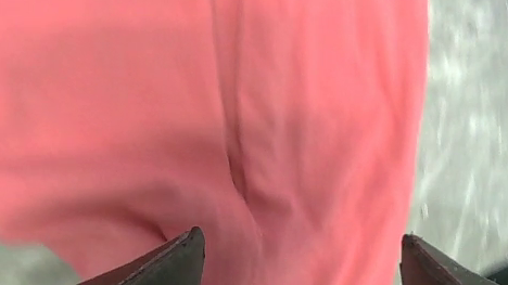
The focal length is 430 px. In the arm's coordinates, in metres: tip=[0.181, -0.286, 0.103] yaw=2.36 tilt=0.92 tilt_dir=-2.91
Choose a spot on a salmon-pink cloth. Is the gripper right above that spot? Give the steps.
Salmon-pink cloth: pixel (216, 80)
Where the gripper would land: (217, 207)
Error right in the image ≈ 0.003 m
Error up in the image ≈ 0.064 m
Image right, in the arm's axes = (cos(yaw), sin(yaw)) = (cos(2.36), sin(2.36)) = (-0.710, 0.704)
Image up, in the arm's axes = (-sin(yaw), cos(yaw)) = (-0.704, -0.710)
Move = error right × image right + error up × image up = 0.003 × (-0.710, 0.704) + 0.064 × (-0.704, -0.710) = (-0.047, -0.043) m
New position = tip + move = (0.181, -0.286) + (-0.047, -0.043) = (0.134, -0.329) m
Length of the move = √((-0.047)² + (-0.043)²) = 0.064 m
Lined up (within 0.02 m)? 0.064 ≥ 0.02, so no
